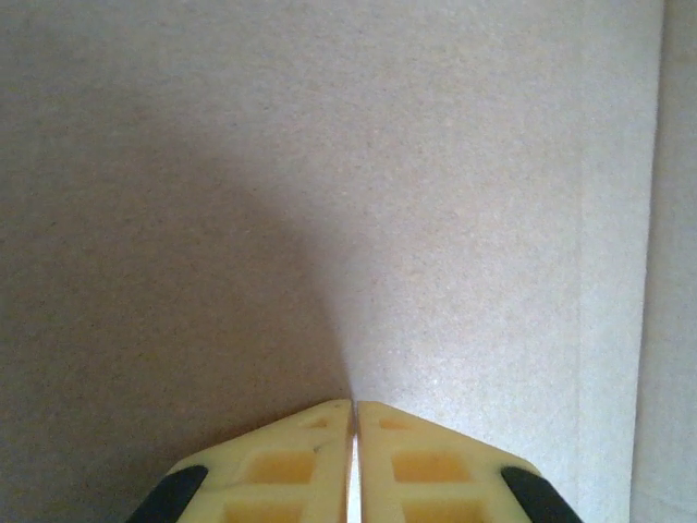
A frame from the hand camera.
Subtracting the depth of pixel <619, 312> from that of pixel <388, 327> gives -0.071m.
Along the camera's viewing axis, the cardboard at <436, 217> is 0.103m out.
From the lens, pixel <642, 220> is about 0.169m away.
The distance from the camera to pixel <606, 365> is 0.174m.
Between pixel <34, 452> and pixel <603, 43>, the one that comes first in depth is pixel <34, 452>.
